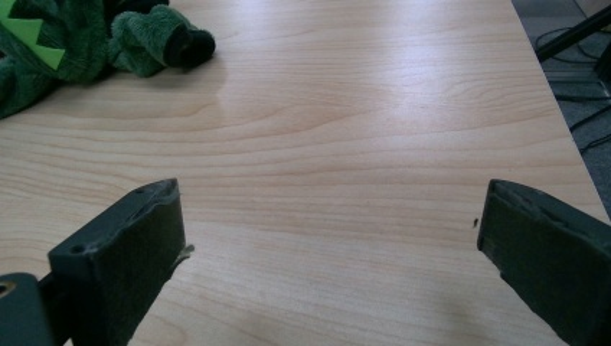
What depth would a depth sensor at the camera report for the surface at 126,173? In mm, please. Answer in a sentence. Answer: Measured from the camera, the surface at 126,173 is 173 millimetres away.
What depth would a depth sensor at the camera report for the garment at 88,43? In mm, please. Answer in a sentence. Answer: Measured from the camera, the garment at 88,43 is 229 millimetres away.
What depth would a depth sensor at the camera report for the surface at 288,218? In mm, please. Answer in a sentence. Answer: Measured from the camera, the surface at 288,218 is 140 millimetres away.
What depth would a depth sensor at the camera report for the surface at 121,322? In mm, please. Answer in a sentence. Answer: Measured from the camera, the surface at 121,322 is 63 millimetres away.
